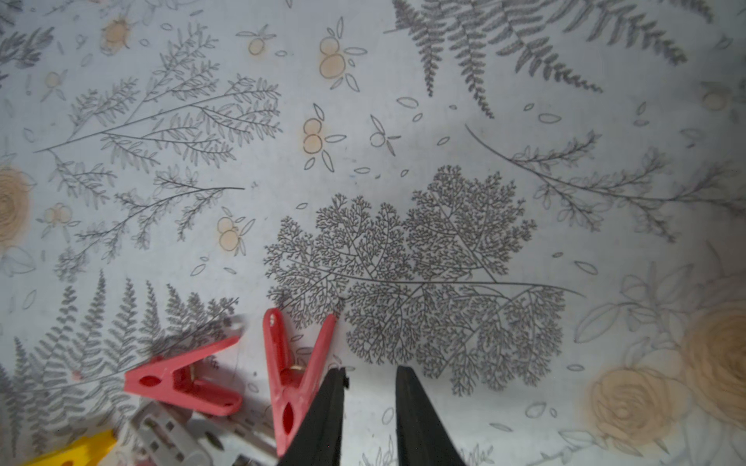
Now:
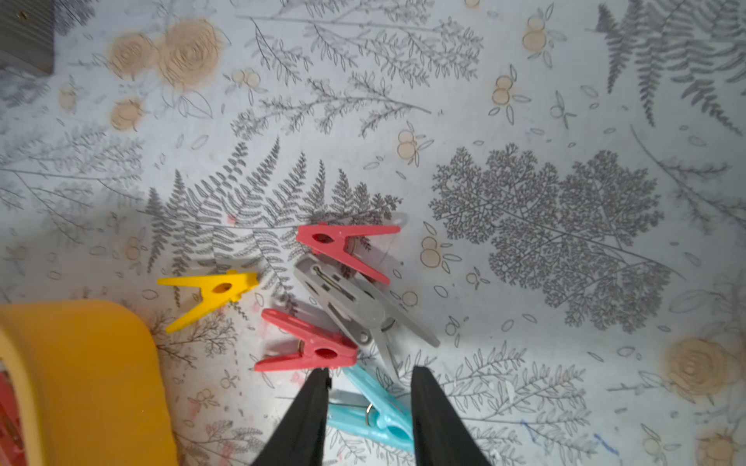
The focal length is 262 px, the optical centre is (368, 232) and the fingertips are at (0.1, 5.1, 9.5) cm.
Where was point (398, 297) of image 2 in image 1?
[260, 415]
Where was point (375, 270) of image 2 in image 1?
[225, 394]
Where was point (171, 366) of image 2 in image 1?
out of view
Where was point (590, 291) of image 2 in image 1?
[473, 346]
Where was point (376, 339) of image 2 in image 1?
out of view
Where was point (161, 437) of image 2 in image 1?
out of view
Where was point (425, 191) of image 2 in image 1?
[259, 281]
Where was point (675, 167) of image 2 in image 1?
[532, 159]
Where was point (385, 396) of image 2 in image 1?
out of view
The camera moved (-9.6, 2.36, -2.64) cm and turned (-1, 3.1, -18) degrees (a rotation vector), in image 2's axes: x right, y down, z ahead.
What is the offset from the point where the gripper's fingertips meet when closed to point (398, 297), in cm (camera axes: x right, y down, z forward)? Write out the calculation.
Match in image 1: (260, 415)
Lens distortion: small
With the camera's turn undone = (260, 415) rotated by (1, -3.1, 18) degrees = (192, 369)
Disparity in x = 192 − 398 = -206 px
Pixels from centre = 192 − 368 = -176 px
Depth = (focal length × move right − pixels from centre × move ahead) / disparity = (262 × (-9.6) − (-176) × (-2.64)) / (-206) = (-2515.2 − 464.64) / (-206) = -2979.84 / (-206) = 14.5 cm
Right of the camera ≈ 1.6 cm
Down from the camera ≈ 3.3 cm
Offset = (right, down, depth) − fingertips = (1.6, 3.3, 14.5) − (0.1, 5.1, 9.5) = (1.5, -1.8, 5.0) cm
Would the fingertips close on that exact spot? no
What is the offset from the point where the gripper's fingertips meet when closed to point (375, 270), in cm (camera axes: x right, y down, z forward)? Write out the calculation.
Match in image 1: (225, 394)
Lens distortion: small
With the camera's turn undone = (225, 394) rotated by (1, -3.1, 18) degrees = (163, 338)
Disparity in x = 163 − 375 = -212 px
Pixels from centre = 163 − 368 = -205 px
Depth = (focal length × move right − pixels from centre × move ahead) / disparity = (262 × (-9.6) − (-205) × (-2.64)) / (-212) = (-2515.2 − 541.2) / (-212) = -3056.4 / (-212) = 14.4 cm
Right of the camera ≈ 0.4 cm
Down from the camera ≈ 1.9 cm
Offset = (right, down, depth) − fingertips = (0.4, 1.9, 14.4) − (0.1, 5.1, 9.5) = (0.3, -3.2, 4.9) cm
Would the fingertips close on that exact spot? no
